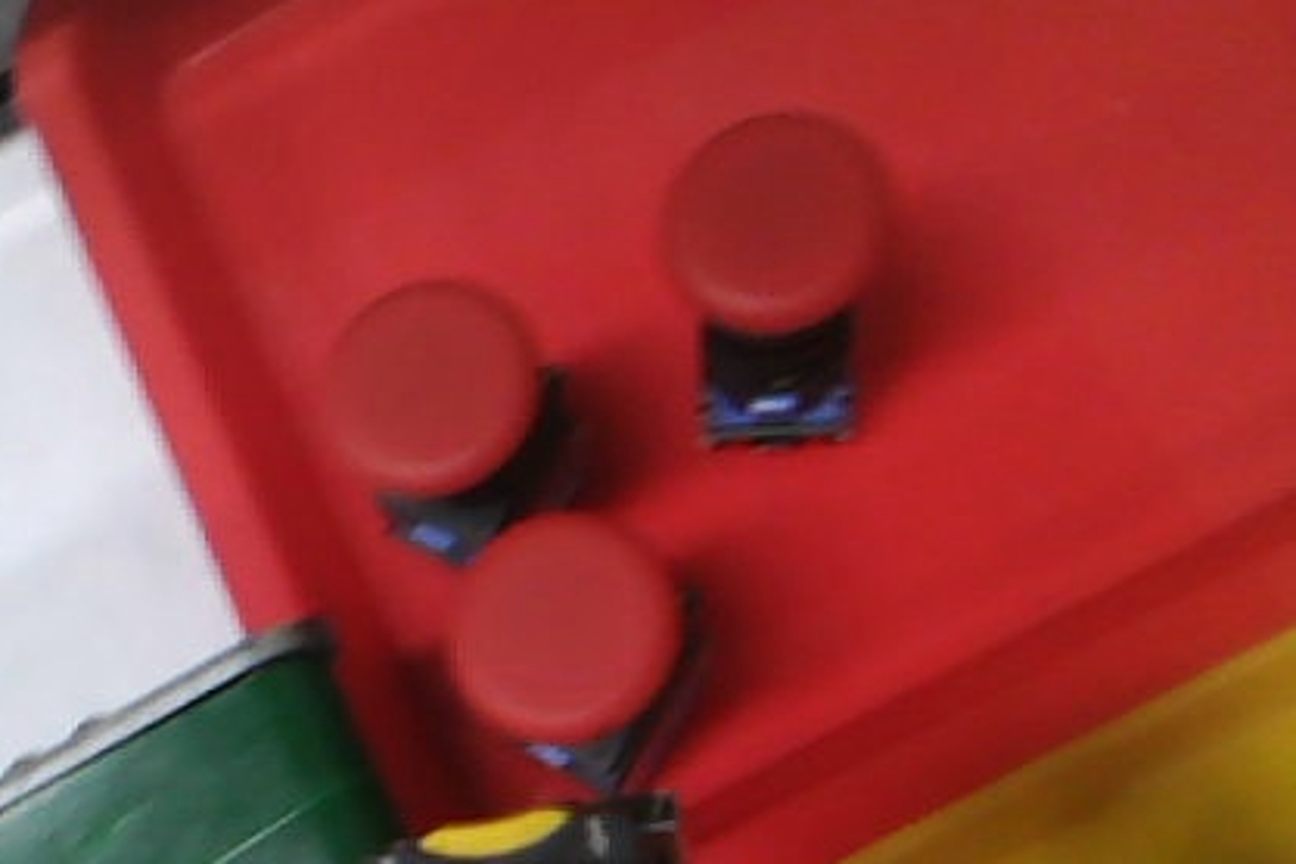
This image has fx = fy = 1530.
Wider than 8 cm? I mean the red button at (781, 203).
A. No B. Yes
A

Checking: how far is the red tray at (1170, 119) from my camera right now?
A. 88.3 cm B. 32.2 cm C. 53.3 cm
B

